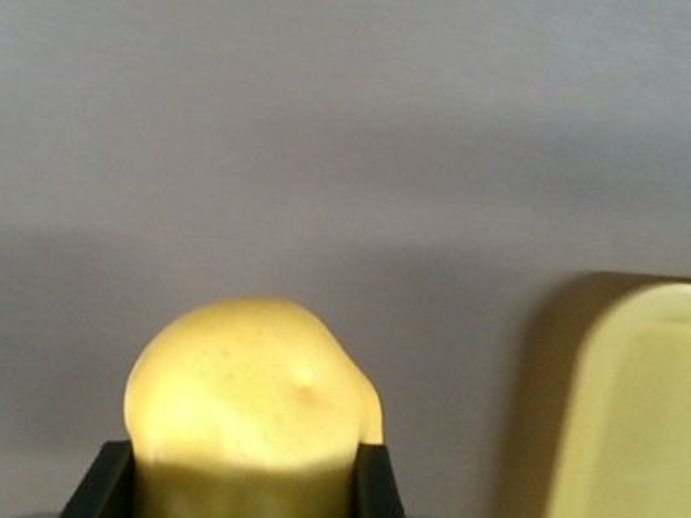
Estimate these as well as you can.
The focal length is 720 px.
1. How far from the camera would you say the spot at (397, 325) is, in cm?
about 29.3 centimeters
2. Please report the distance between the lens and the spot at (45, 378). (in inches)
about 10.9 inches
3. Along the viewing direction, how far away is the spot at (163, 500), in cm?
about 13.8 centimeters
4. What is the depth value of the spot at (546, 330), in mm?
about 303 millimeters
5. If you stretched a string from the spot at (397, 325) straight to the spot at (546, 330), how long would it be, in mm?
about 63 millimeters
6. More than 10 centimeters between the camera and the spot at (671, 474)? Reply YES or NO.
YES
